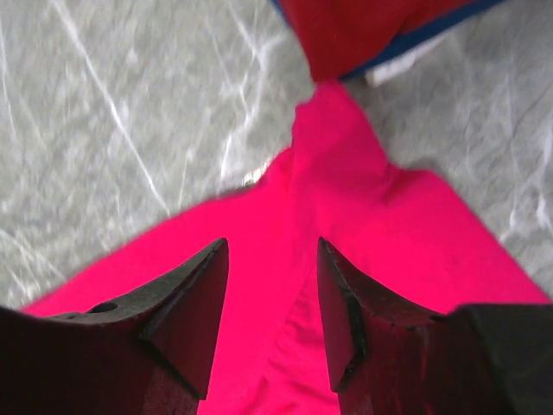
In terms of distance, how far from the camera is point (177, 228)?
0.881ft

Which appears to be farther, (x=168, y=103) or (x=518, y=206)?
(x=168, y=103)

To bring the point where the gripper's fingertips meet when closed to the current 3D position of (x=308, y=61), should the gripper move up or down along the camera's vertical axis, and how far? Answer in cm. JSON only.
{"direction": "up", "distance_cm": 8.9}

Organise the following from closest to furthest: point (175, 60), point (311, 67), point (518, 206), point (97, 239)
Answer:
point (311, 67), point (518, 206), point (175, 60), point (97, 239)

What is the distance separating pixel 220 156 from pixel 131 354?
196 millimetres

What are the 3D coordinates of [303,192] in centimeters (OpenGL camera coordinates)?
(1.4, 0.9, -23.0)

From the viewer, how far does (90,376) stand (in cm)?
5.2

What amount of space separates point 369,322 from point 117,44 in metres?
0.258

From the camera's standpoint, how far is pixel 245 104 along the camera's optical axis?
22.7cm

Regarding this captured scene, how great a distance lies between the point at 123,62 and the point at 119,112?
3.6 cm

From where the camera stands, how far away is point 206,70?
22.8 cm

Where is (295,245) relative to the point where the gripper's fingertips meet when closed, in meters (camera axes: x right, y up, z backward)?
(0.014, -0.010, -0.097)

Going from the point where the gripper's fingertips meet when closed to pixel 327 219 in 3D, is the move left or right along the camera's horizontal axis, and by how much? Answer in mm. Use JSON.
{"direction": "right", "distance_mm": 35}

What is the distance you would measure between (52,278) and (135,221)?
121 mm

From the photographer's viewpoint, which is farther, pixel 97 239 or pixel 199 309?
pixel 97 239

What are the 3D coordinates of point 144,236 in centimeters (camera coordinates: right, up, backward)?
(-11.4, -2.5, -27.9)

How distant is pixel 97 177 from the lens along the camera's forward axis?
274mm

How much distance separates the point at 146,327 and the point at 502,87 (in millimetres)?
215

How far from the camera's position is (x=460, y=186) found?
0.209 m

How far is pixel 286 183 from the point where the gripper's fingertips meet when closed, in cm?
9.1

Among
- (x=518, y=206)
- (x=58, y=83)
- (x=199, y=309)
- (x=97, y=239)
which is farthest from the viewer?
(x=97, y=239)

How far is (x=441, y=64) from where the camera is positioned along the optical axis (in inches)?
7.61

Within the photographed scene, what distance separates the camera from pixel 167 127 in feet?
0.808

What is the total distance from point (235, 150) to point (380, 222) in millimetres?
111

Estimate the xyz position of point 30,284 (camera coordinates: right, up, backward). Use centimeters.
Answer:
(-24.7, -7.6, -32.9)

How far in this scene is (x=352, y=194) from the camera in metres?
0.224
